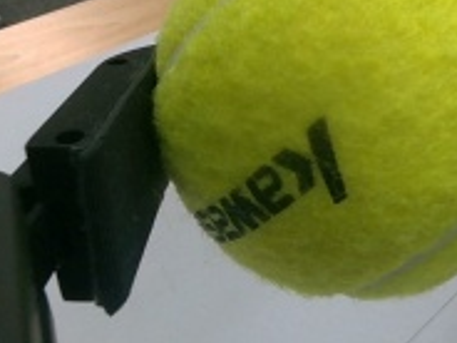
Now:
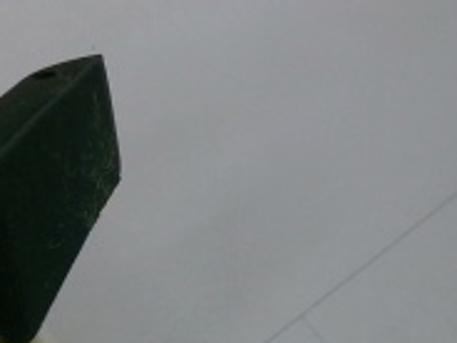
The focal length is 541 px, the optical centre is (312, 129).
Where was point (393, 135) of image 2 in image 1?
hidden
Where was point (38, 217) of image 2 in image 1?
on the gripper
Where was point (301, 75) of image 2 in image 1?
hidden
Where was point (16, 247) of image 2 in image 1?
on the gripper
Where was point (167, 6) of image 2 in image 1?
hidden
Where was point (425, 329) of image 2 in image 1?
out of view
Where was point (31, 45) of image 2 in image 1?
out of view
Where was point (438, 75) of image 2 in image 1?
hidden
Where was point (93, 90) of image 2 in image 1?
on the gripper
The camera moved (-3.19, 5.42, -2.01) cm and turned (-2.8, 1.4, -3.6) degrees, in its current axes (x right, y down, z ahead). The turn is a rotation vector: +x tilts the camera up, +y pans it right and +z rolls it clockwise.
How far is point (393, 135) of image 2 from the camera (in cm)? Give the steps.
Same point in image 1: hidden, so can't triangulate
Depth ~ 33.4 cm
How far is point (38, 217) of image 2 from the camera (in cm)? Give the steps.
Same point in image 1: it moves with the camera, so can't triangulate
Depth ~ 7.3 cm
